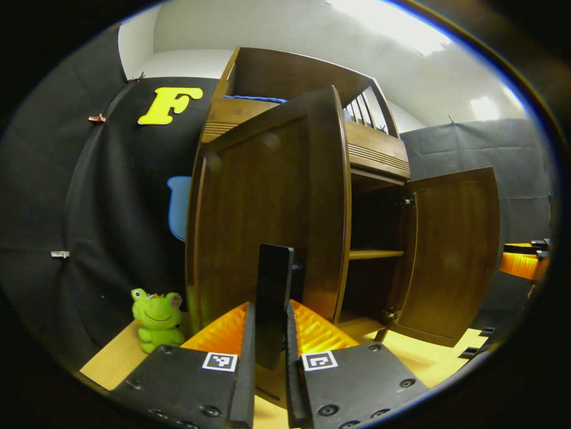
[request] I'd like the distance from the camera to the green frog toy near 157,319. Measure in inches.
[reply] 13.6
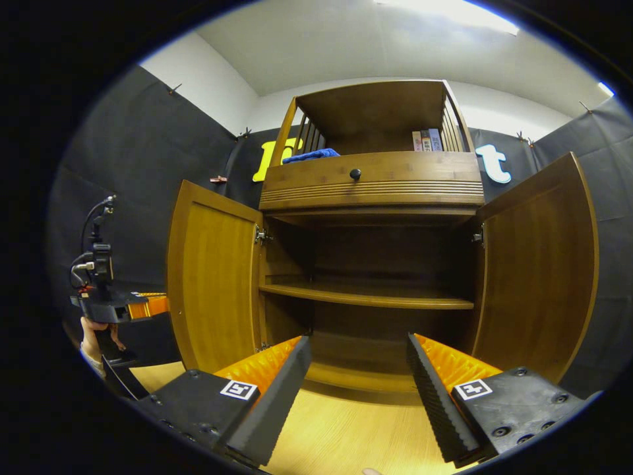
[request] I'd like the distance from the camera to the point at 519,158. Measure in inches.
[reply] 28.4
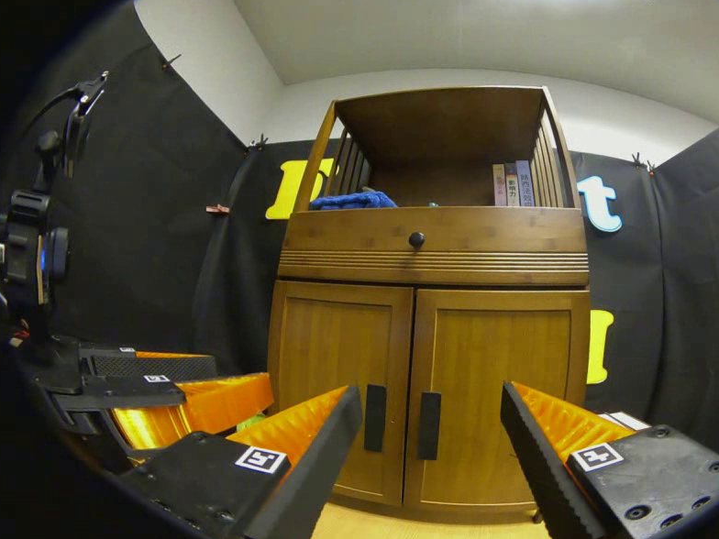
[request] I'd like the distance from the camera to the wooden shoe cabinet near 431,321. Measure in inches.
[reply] 17.3
